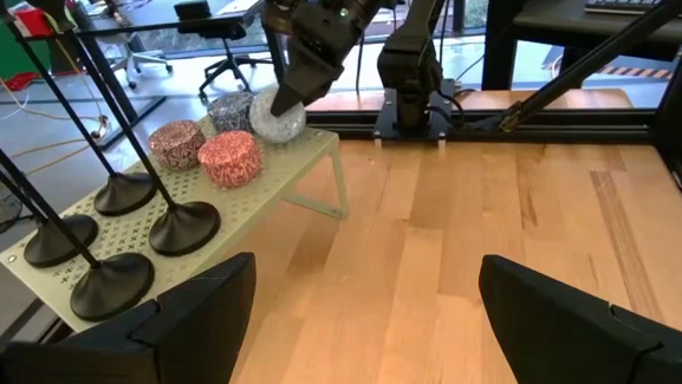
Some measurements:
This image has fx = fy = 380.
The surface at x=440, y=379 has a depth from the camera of 36.2 cm.
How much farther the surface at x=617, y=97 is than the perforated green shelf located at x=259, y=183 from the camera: 26.4 cm.
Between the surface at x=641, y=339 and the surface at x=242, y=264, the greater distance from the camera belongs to the surface at x=242, y=264.
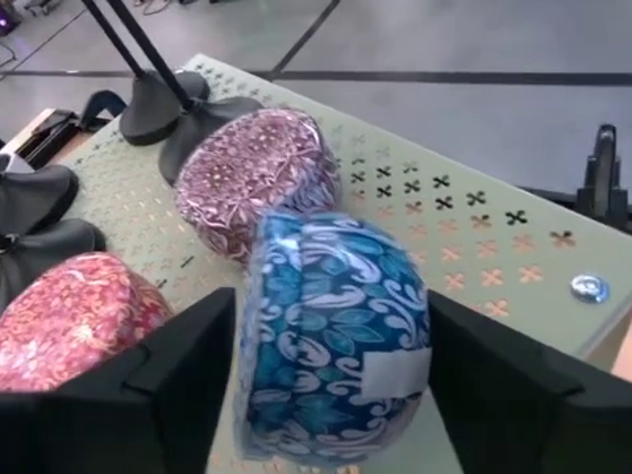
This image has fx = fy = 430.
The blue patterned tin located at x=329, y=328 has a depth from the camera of 8.0 cm.
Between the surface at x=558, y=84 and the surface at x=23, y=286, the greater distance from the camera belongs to the surface at x=558, y=84.
